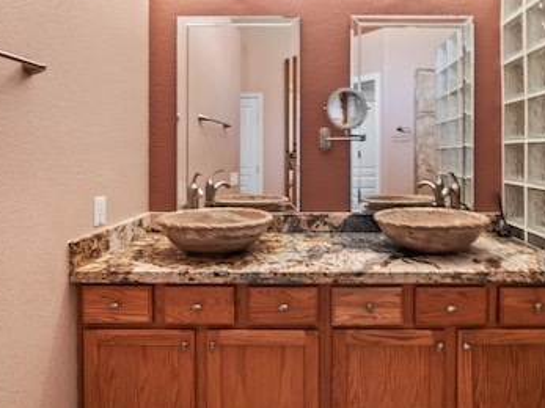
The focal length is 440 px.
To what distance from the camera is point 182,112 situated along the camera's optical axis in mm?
2390

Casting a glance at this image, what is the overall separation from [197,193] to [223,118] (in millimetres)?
424

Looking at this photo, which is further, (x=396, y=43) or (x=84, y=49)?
(x=396, y=43)

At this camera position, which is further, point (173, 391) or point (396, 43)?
point (396, 43)

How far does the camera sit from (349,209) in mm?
2330

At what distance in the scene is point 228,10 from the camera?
7.51 ft

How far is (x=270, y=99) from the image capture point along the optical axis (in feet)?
7.60

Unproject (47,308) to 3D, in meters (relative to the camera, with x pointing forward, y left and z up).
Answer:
(1.62, 0.73, -0.34)

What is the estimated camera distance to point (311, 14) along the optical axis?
223cm

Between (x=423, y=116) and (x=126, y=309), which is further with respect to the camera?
(x=423, y=116)

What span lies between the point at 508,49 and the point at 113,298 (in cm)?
213

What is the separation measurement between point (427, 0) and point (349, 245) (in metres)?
1.33

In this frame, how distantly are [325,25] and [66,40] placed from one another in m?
1.23

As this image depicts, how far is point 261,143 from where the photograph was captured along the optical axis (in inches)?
93.2

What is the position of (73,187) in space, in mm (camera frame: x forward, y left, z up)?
(1716, 715, 71)

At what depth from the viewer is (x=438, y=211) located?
206cm

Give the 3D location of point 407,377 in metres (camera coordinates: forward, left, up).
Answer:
(1.67, -0.52, -0.65)

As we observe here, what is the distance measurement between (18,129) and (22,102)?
0.28ft

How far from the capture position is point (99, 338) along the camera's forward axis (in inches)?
71.0

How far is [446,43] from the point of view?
2.12m

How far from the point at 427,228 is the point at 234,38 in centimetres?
141
